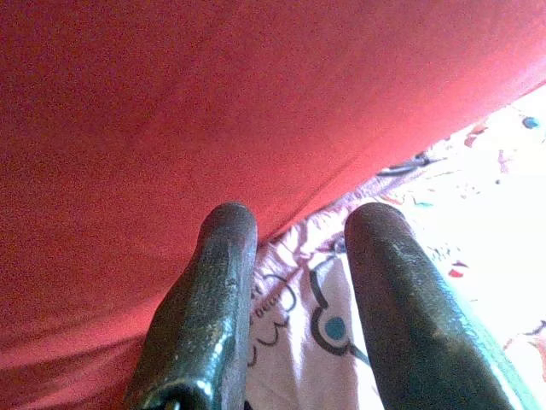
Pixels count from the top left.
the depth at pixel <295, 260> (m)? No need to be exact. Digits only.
0.48
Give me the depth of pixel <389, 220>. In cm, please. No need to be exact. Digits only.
9
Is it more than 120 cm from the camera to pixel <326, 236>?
No
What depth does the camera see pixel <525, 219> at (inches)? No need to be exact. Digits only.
22
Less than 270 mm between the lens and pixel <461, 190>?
No
